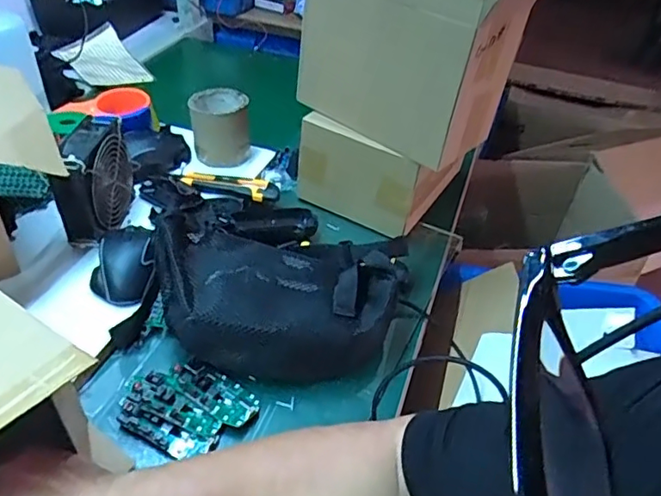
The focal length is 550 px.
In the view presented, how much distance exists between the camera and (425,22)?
0.563 meters

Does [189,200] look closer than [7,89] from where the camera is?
No

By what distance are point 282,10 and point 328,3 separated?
82.4 centimetres

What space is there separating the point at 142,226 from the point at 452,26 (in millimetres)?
421

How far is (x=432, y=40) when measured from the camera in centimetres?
60.3

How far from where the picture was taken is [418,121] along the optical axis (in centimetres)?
82.5

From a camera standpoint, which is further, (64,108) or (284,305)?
(64,108)

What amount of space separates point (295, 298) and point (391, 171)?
217 mm

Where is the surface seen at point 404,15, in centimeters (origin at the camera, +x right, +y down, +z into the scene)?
(7.6, -23.9, 57.0)

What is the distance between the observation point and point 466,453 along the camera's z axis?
1.268ft

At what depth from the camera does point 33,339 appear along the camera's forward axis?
40.4 centimetres

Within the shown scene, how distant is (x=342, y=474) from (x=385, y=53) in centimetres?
49.4

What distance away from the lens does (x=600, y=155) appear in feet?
4.171

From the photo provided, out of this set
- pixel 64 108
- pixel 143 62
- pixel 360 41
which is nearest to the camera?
pixel 360 41

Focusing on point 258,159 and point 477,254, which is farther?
point 477,254

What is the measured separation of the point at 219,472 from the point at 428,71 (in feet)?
1.694

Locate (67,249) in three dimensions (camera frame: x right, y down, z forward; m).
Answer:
(-0.310, 0.002, 0.652)

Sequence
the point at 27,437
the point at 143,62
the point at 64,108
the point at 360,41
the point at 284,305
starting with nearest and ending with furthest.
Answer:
1. the point at 27,437
2. the point at 284,305
3. the point at 360,41
4. the point at 64,108
5. the point at 143,62

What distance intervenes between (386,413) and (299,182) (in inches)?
13.48

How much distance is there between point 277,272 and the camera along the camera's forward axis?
0.591 m

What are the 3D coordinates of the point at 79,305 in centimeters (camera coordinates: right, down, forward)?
(-27.4, 6.3, 60.5)

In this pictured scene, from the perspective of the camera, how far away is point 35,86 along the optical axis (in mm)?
818

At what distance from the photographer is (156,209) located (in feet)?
2.358
